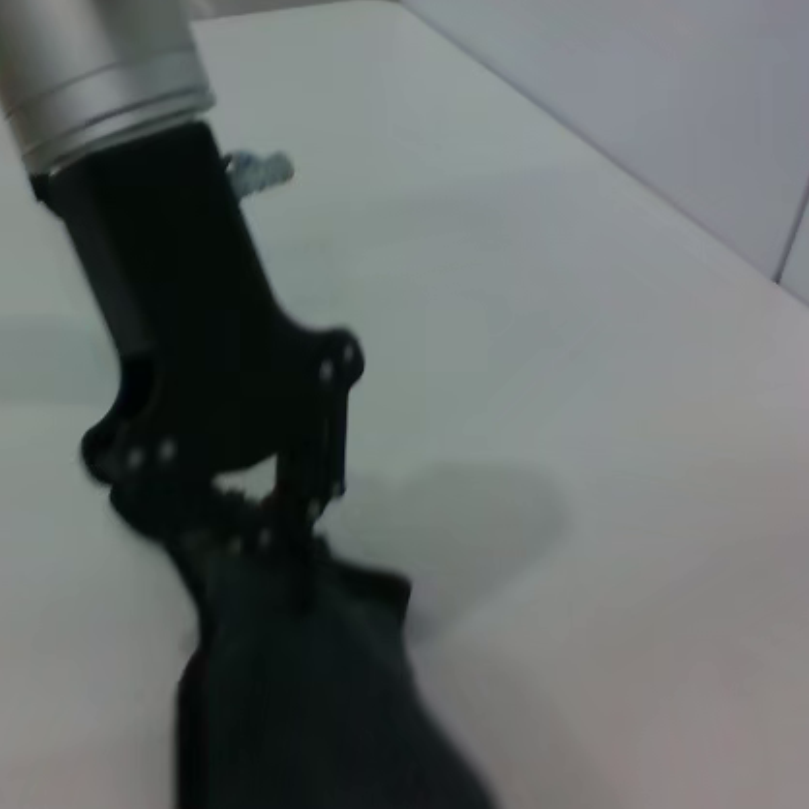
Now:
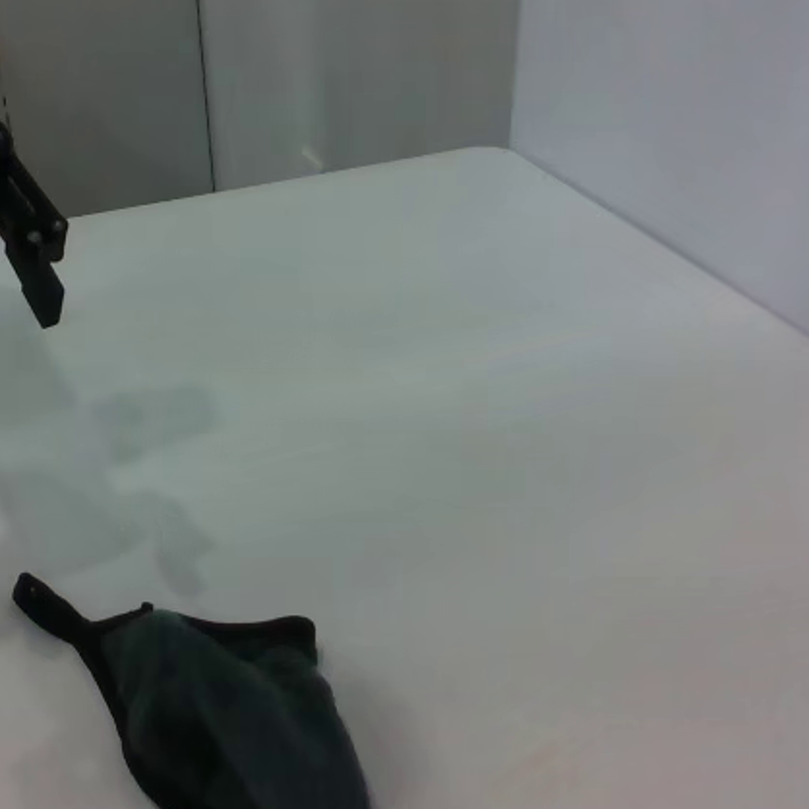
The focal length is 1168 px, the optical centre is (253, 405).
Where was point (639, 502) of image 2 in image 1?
[504, 382]
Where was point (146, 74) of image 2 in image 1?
out of view
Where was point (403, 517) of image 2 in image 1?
hidden
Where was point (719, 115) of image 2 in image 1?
out of view
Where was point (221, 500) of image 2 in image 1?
[75, 372]
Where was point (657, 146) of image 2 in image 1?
[548, 6]
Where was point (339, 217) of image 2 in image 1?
[218, 69]
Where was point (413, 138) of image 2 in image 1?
out of view
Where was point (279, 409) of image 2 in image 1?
hidden
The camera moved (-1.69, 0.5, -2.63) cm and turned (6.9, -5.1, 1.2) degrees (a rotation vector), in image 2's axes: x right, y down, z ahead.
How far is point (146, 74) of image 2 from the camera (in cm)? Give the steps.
Match in image 1: out of view, so can't triangulate
Depth ≈ 186.8 cm
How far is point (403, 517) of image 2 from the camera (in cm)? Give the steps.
Match in image 1: hidden, so can't triangulate
Depth ≈ 52.1 cm
